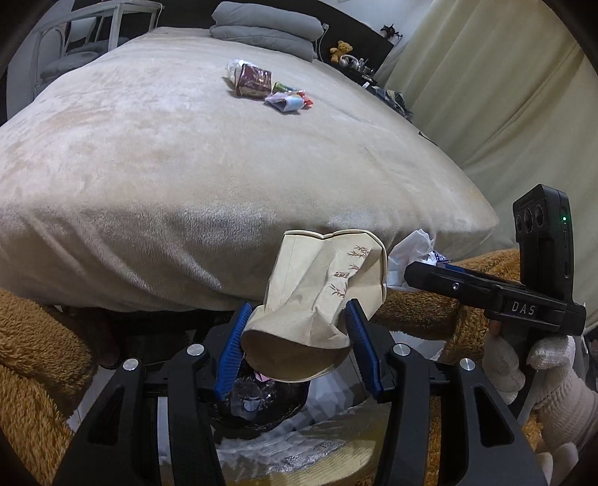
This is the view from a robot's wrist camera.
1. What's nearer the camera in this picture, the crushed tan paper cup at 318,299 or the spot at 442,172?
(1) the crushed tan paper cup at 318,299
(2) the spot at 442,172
1
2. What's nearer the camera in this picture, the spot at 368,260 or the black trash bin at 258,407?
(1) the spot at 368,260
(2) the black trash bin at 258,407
1
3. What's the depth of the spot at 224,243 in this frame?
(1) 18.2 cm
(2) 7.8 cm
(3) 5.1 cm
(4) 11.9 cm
1
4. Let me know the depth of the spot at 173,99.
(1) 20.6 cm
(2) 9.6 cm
1
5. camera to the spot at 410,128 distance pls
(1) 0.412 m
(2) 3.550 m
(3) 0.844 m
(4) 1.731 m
3
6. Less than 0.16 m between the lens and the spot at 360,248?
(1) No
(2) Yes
2
